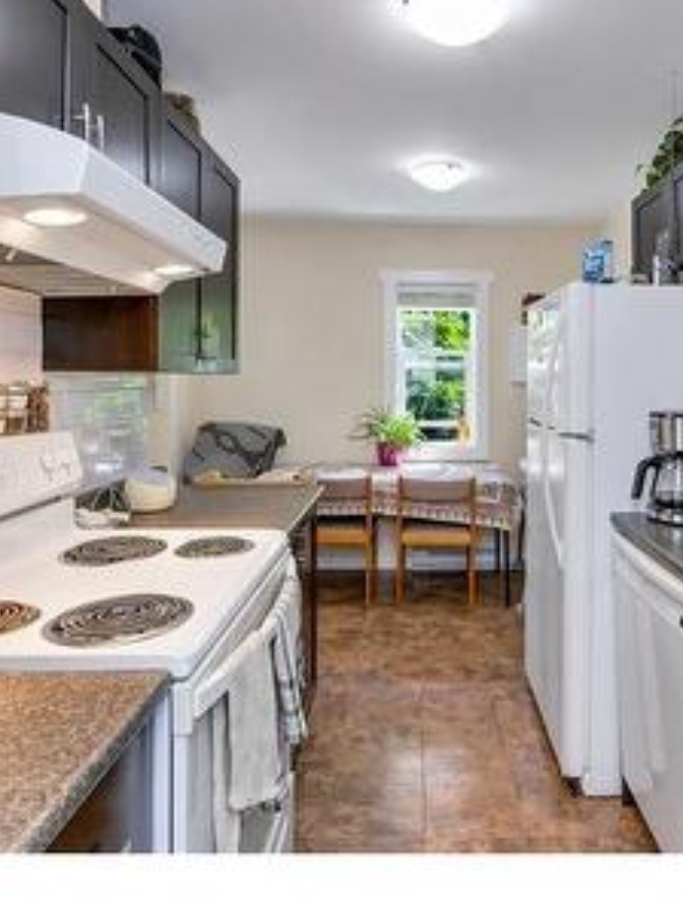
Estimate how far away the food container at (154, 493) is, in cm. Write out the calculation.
Edges: (123, 490), (178, 490)
Physical span ~ 18.1 cm
Apparent span = 178 - 123 = 55 px
Focal length ~ 820 px
Distance from the camera = focal length * physical span / apparent span = 820 * 18.1 / 55 = 269.9 cm
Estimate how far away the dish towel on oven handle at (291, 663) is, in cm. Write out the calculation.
Edges: (287, 563), (298, 747)
Physical span ~ 40.5 cm
Apparent span = sqrt((298 - 287)**2 + (747 - 563)**2) = 184 px
Distance from the camera = focal length * physical span / apparent span = 820 * 40.5 / 184 = 180.5 cm
